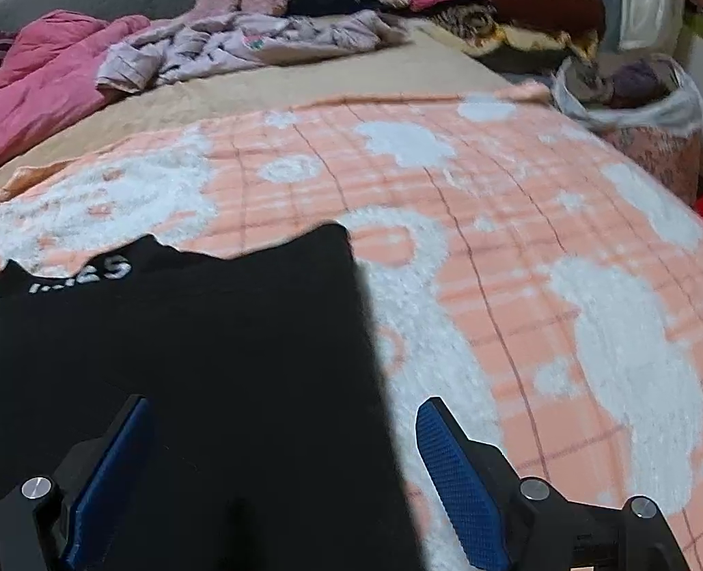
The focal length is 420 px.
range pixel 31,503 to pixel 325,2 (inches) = 72
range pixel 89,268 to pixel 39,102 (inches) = 30
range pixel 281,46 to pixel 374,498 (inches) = 33
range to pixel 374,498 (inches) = 6
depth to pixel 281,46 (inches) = 30
